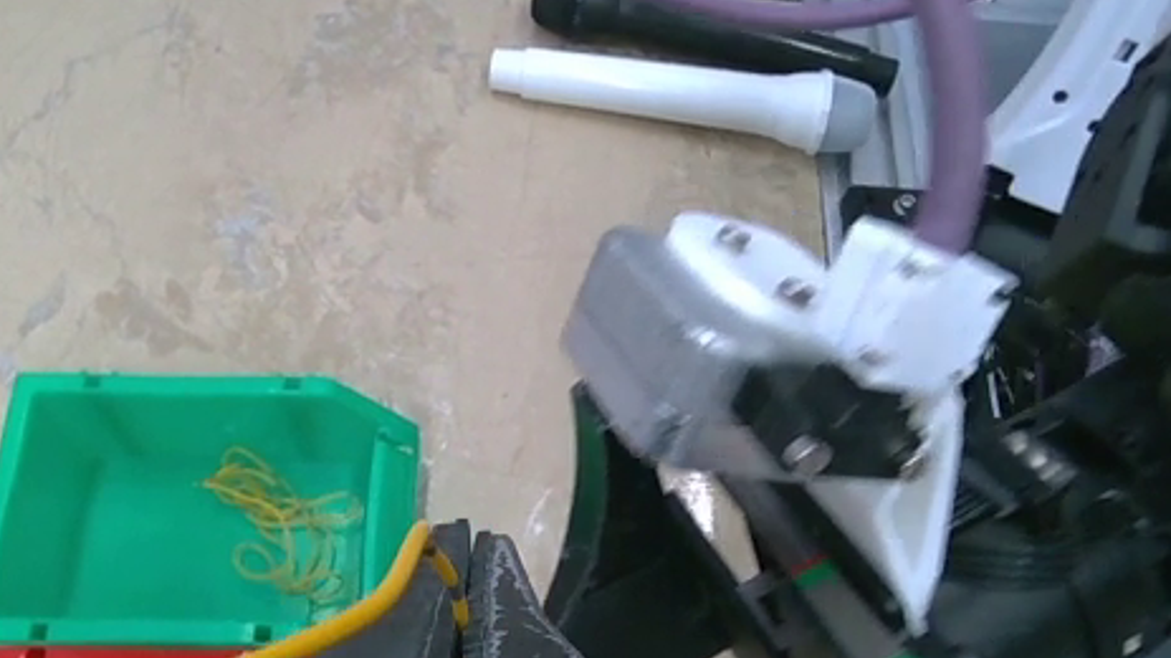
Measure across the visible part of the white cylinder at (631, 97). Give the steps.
True span ≈ 23.2 cm
Edges: (490, 86), (873, 117)
Span in the image = √((873 - 490)² + (117 - 86)²) = 384 px
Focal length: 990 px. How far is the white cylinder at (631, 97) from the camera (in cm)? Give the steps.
Depth = focal length × true span / span in the image = 990 × 23.2 / 384 = 59.8 cm
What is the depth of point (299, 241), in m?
0.57
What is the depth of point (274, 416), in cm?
46.1
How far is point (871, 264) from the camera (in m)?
0.13
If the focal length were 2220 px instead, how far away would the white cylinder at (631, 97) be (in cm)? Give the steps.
Depth = focal length × true span / span in the image = 2220 × 23.2 / 384 = 134.1 cm
